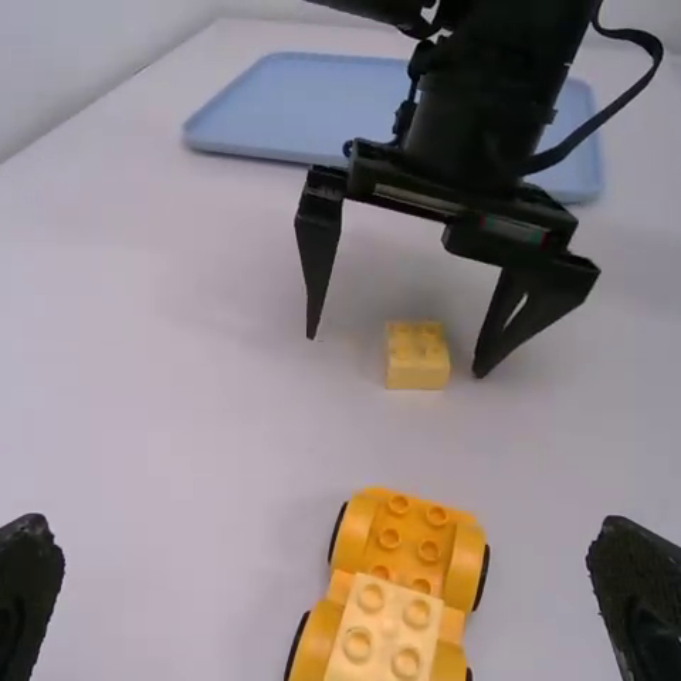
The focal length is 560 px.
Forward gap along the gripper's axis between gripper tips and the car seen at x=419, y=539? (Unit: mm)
About 96 millimetres, forward only.
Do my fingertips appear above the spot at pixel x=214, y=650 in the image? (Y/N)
Y.
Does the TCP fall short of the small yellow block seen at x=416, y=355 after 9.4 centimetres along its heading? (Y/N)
Y
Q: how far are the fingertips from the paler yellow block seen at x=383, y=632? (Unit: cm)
Distance is 10.6 centimetres.
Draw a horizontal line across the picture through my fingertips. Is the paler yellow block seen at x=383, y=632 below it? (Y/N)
Y.
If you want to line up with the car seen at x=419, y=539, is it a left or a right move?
I'd say right.
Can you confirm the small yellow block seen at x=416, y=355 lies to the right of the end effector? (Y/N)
Y
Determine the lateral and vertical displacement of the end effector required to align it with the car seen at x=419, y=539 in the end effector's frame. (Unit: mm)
The in-plane displacement from the gripper axis to the car seen at x=419, y=539 amounts to 40 millimetres to the right and 96 millimetres down.
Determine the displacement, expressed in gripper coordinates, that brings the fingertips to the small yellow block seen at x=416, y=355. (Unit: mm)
Go 52 millimetres to the right, 64 millimetres down and 197 millimetres forward.
